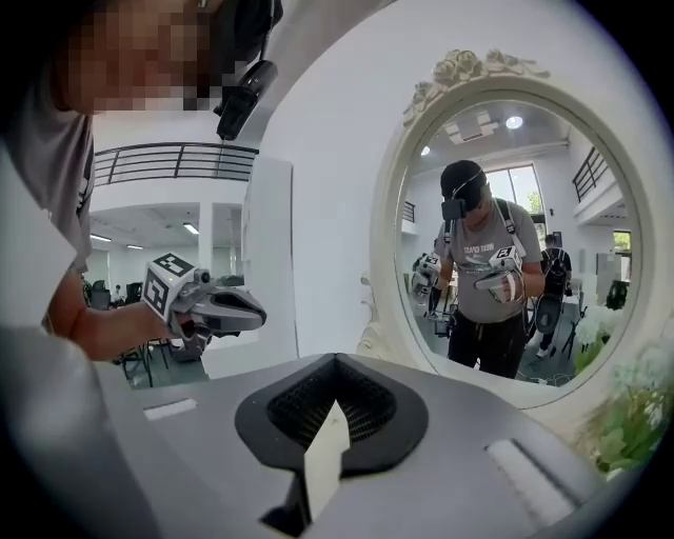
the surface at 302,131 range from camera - 82.7 cm.
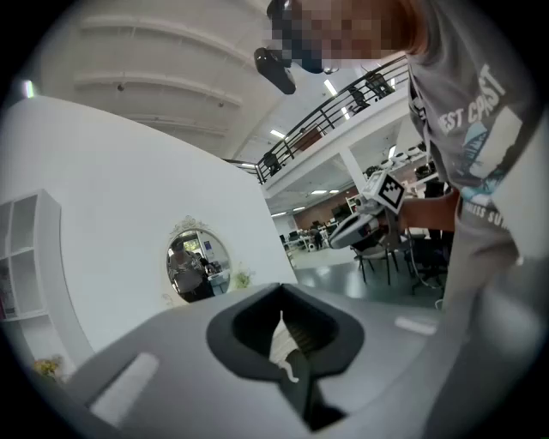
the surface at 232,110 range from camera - 305.3 cm.
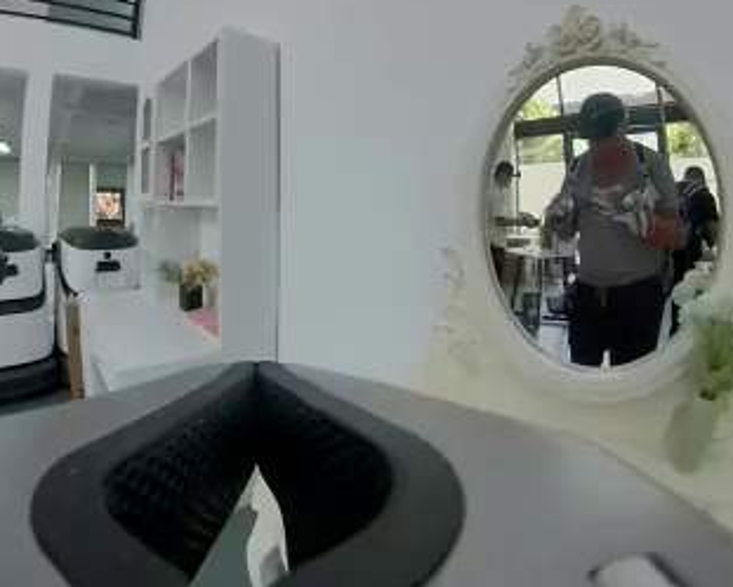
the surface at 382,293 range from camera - 106.2 cm.
